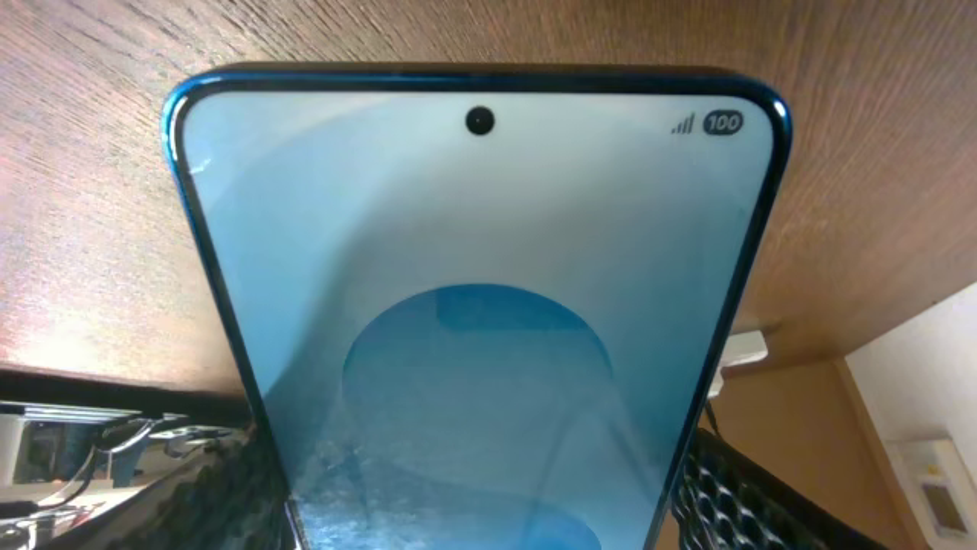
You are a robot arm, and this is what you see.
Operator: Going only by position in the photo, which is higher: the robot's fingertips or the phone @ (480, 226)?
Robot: the phone @ (480, 226)
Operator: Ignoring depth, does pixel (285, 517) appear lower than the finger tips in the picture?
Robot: yes
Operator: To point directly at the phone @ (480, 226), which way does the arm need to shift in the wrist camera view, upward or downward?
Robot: up
